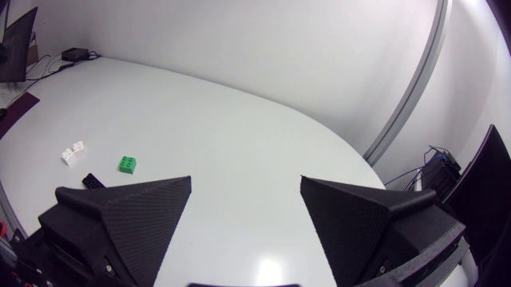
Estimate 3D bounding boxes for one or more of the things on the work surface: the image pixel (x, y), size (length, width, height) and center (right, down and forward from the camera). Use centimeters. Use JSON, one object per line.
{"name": "green toy brick", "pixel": [127, 164], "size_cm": [3.5, 2.7, 2.1], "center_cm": [-27.1, 5.4, 32.0]}

